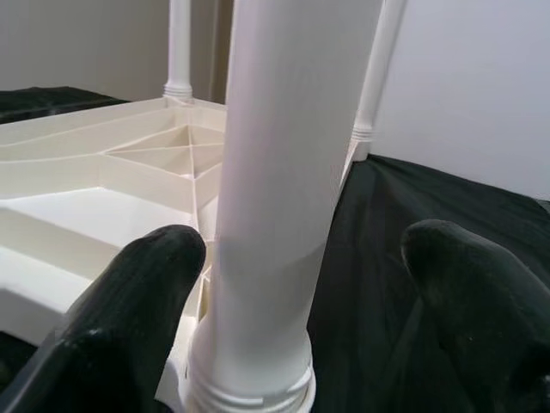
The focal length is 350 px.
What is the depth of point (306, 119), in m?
0.081
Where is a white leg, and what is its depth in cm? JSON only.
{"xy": [298, 64], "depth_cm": 7.6}
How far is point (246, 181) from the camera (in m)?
0.089
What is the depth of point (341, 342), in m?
0.197
